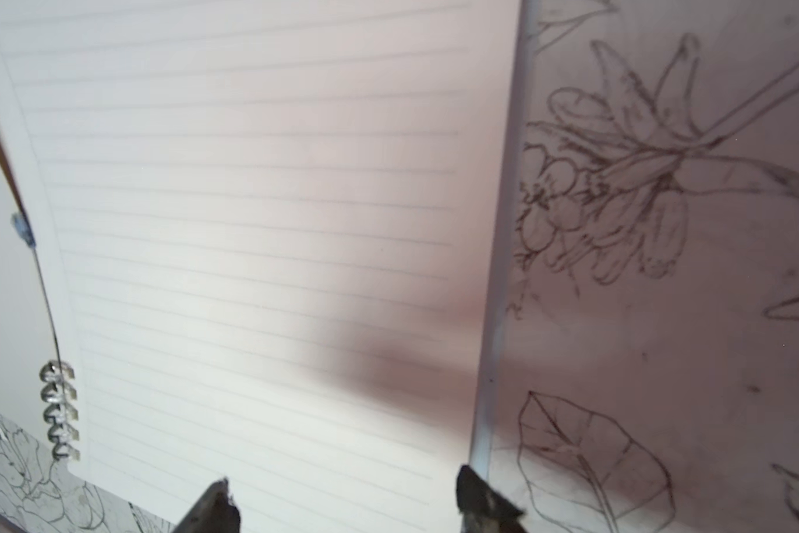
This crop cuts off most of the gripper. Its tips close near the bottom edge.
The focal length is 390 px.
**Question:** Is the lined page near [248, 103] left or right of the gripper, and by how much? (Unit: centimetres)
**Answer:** 3.0 centimetres to the left, approximately.

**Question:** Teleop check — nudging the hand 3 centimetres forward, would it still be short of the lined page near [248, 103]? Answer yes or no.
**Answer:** Yes.

